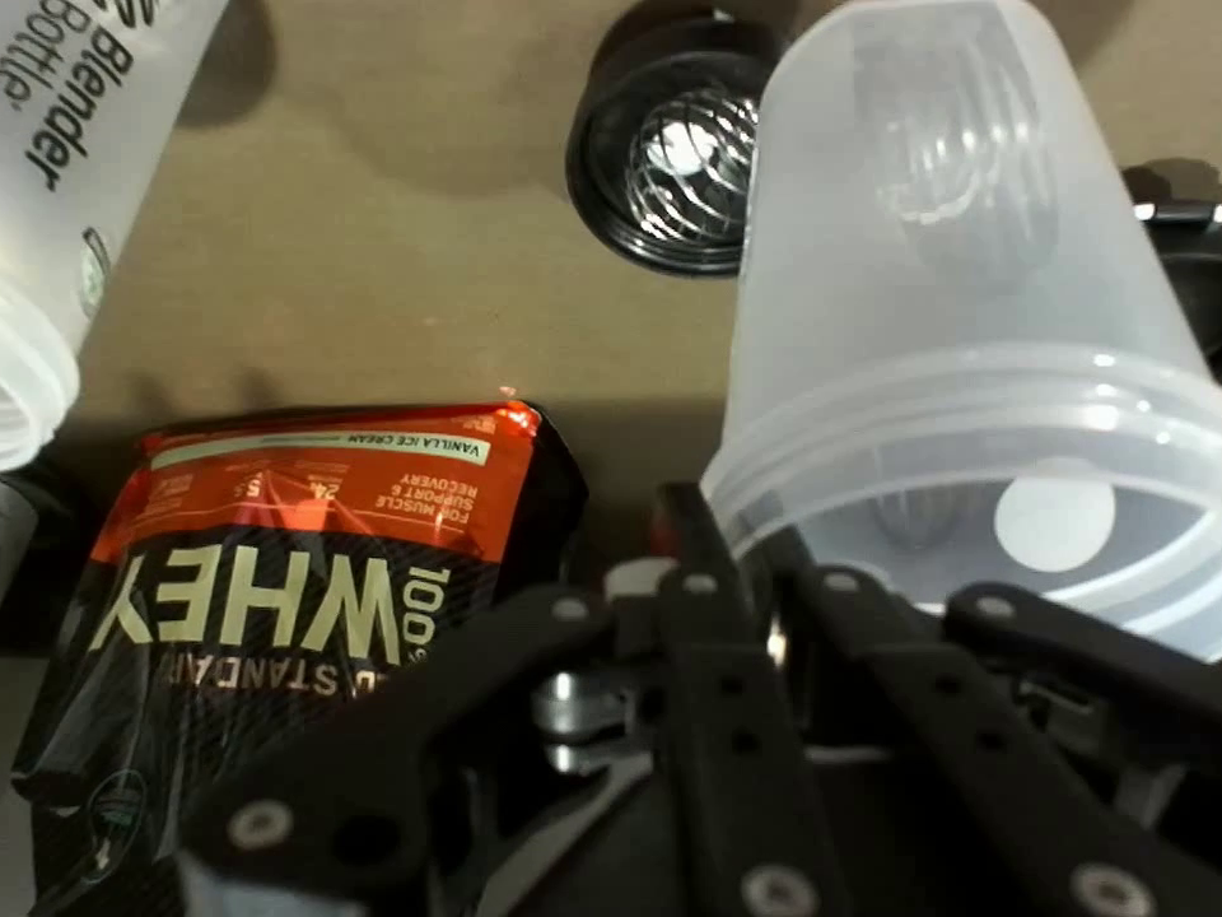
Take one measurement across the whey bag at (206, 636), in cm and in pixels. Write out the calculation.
Physical span ~ 32.2 cm
Edge pixels: (27, 798), (463, 406)
Apparent span = sqrt((463 - 27)**2 + (798 - 406)**2) = 586 px
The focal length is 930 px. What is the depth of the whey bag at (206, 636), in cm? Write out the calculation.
Depth = focal length * physical span / apparent span = 930 * 32.2 / 586 = 51.1 cm
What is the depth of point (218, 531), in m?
0.52
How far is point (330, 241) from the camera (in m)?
0.44
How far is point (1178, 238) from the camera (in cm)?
32.4
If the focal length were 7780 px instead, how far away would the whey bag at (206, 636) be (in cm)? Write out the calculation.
Depth = focal length * physical span / apparent span = 7780 * 32.2 / 586 = 427.5 cm
